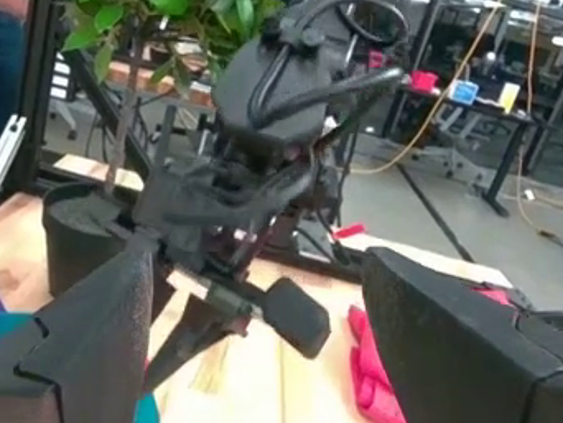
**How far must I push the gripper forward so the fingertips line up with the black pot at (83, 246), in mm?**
338 millimeters

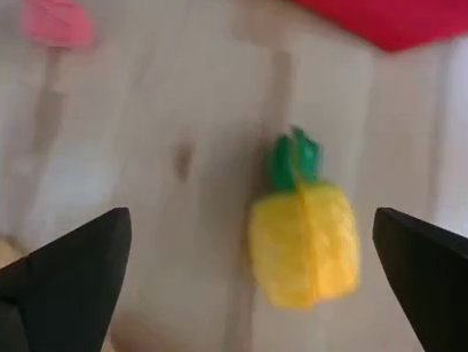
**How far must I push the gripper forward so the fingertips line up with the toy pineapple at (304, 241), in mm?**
35 millimeters

